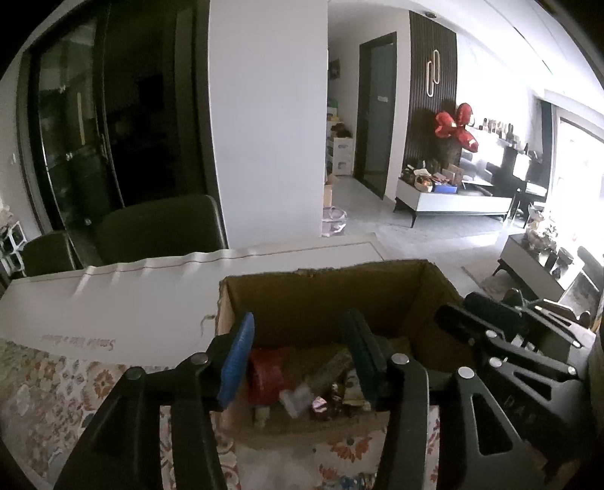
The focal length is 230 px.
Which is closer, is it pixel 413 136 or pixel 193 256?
pixel 193 256

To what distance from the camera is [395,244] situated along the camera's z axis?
187.7 centimetres

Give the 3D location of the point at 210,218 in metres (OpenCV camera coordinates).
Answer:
(-0.220, -0.094, 0.538)

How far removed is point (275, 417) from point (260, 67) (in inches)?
50.21

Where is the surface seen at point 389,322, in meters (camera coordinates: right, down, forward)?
(0.125, 0.093, 0.299)

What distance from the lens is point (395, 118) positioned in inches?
78.94

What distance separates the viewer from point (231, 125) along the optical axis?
99.1 centimetres

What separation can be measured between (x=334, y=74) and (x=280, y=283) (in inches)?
169.82

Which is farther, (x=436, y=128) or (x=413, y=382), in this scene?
(x=436, y=128)

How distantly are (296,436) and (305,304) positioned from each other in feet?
0.536

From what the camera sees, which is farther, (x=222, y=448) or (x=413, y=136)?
(x=413, y=136)

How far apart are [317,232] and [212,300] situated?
3.810ft

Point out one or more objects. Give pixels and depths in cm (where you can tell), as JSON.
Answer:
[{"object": "patterned tablecloth", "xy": [56, 384]}, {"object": "brown cardboard box", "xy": [332, 297], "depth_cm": 25.0}]

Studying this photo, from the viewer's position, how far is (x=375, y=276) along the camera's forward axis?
24.2 centimetres

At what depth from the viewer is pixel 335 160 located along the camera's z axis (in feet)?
10.602

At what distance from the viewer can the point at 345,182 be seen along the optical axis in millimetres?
3147

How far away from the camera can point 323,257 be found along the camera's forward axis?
505 mm

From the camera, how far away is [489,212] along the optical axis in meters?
2.229
